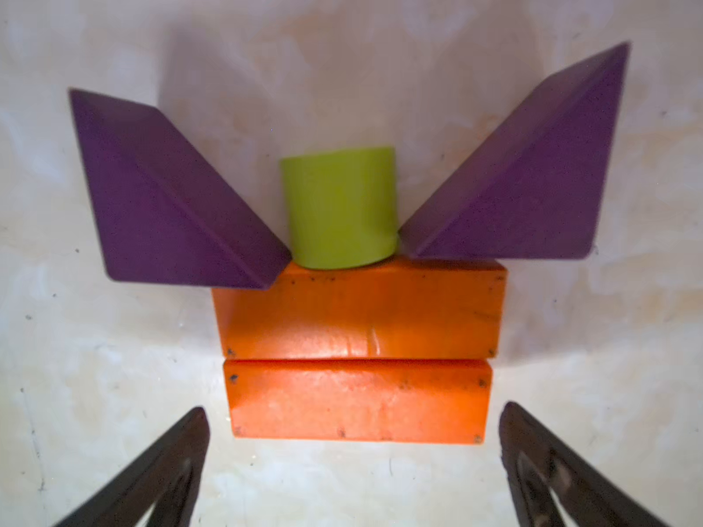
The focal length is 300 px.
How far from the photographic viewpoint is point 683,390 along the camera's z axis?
0.372ft

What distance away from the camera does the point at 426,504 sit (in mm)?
131

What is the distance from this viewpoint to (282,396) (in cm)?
10.1

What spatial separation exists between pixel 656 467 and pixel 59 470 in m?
0.255

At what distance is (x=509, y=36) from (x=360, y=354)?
9.7 cm

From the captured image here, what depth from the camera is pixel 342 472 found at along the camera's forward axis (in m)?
0.127

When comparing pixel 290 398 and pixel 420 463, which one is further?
pixel 420 463

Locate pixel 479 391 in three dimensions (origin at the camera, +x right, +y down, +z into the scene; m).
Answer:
(0.042, 0.039, 0.098)

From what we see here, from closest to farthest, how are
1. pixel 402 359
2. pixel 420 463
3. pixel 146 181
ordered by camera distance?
pixel 146 181
pixel 402 359
pixel 420 463

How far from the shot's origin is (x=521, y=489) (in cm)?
9.0

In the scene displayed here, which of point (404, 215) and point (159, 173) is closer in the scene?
point (159, 173)

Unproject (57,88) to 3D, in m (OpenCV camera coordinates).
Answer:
(-0.090, -0.050, 0.088)

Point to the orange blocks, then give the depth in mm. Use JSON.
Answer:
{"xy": [358, 319], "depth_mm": 92}

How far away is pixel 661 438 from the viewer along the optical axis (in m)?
0.120

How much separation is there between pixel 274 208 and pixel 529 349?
103 millimetres

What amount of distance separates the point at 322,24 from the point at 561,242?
0.270 feet

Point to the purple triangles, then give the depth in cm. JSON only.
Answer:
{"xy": [161, 200], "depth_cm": 6.8}

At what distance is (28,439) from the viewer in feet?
0.412

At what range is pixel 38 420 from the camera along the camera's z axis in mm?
123

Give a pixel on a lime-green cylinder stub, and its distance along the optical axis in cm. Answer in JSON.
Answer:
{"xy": [337, 207], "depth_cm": 8.2}
